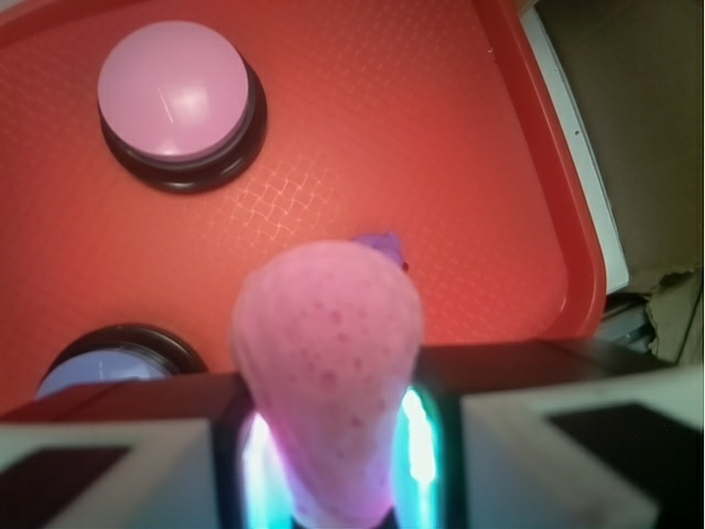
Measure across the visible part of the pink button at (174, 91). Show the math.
Physical span ≈ 6.8 cm
Endpoints: (98, 91), (247, 91)
Apparent span = 247 - 98 = 149 px
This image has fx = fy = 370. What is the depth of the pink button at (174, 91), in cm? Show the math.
Distance from the camera = focal length * physical span / apparent span = 370 * 6.8 / 149 = 16.9 cm
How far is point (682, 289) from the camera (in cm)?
23.3
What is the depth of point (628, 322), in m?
0.237
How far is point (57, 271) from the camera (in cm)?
18.1
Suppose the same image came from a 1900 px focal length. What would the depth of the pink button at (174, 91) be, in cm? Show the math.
Distance from the camera = focal length * physical span / apparent span = 1900 * 6.8 / 149 = 86.7 cm
